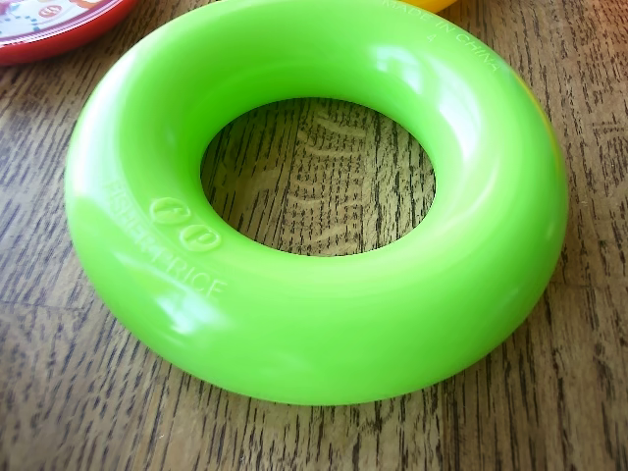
> closest to cam between the spot at x=196, y=391 and the spot at x=592, y=37? Format: JSON
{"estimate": "spot at x=196, y=391"}
> Range to the spot at x=524, y=427? Use mm. Format: JSON
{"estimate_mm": 80}
> Range to the spot at x=527, y=335? Use mm. Format: JSON
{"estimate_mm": 89}
> How much distance lies between the spot at x=527, y=335 and the spot at x=536, y=390, point to point? Use mm. Format: JSON
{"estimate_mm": 9}
> Compute the depth of the spot at x=536, y=390 in camera coordinates. Use mm. Format: JSON
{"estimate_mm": 83}
> Tell me how far into the scene the spot at x=392, y=441 sits, measured from the camera. Use mm. Format: JSON
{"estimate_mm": 80}
> How far is the spot at x=571, y=383 from me, looking through this camera? Use mm. Format: JSON
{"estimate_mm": 83}
> How far off is the spot at x=592, y=37 from the spot at x=196, y=391? Use mm. Format: JSON
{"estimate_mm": 136}
